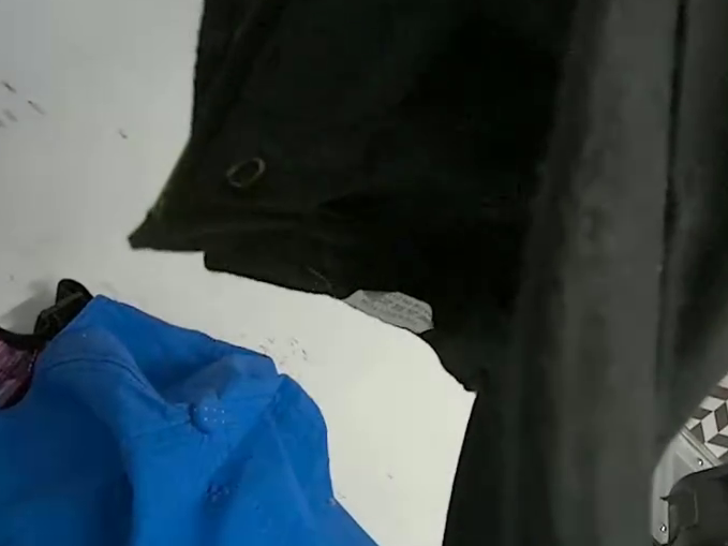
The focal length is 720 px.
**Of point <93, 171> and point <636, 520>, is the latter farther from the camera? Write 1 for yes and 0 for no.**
0

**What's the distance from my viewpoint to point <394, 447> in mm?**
562

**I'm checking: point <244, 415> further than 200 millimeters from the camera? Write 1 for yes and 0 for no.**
1

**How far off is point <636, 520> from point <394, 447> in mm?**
503

